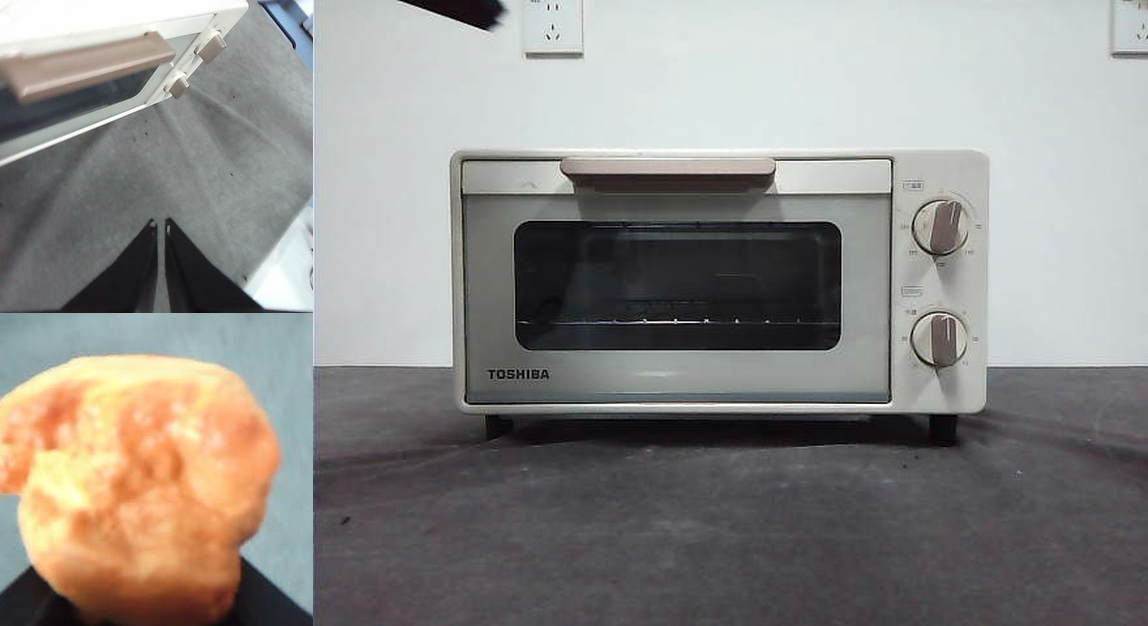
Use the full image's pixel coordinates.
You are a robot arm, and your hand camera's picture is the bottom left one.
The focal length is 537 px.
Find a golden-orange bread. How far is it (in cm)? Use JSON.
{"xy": [134, 482], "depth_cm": 7.9}
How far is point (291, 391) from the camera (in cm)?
34.2
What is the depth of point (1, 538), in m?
0.385
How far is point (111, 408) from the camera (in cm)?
8.2
